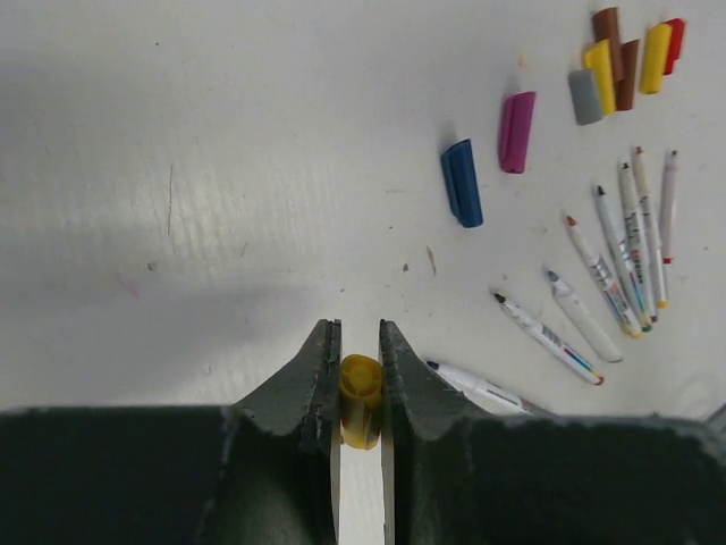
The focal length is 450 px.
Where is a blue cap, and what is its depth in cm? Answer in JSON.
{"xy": [457, 159], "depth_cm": 21.0}
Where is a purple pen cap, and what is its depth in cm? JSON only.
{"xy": [517, 108], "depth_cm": 22.8}
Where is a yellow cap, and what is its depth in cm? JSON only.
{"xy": [361, 374], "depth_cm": 11.3}
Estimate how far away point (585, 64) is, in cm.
26.1
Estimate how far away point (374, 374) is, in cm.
11.4
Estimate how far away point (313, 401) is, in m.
0.082
